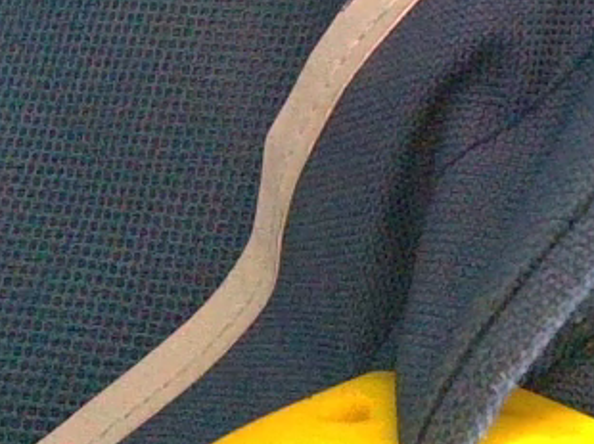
Query: please estimate depth for the spot at pixel (179, 144)
Report lengths in metres. Return JSON.
Result: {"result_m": 0.142}
Query: which is deeper the spot at pixel (133, 282) or the spot at pixel (424, 148)
Return JSON.
Result: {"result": "spot at pixel (133, 282)"}
Query: Depth estimate for the spot at pixel (301, 87), please. Report lengths in metres. Return JSON.
Result: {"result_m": 0.125}
